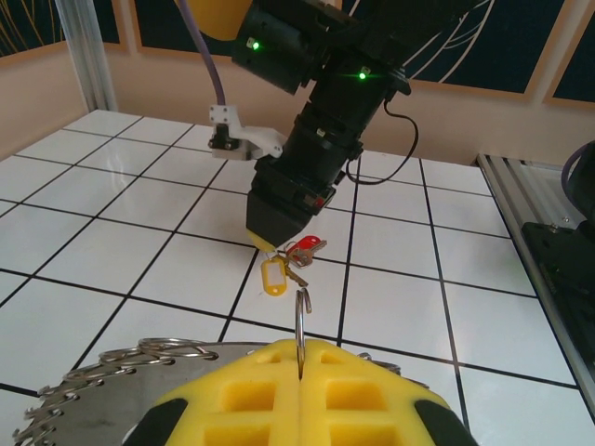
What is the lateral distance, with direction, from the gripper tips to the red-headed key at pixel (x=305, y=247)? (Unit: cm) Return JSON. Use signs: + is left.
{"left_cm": -0.8}
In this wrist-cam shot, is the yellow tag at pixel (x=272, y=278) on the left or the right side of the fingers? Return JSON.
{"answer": "left"}
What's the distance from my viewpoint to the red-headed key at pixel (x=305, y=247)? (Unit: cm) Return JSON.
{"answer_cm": 41.1}
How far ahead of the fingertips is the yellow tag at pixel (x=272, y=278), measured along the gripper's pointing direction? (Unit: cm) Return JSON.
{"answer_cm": 24.2}
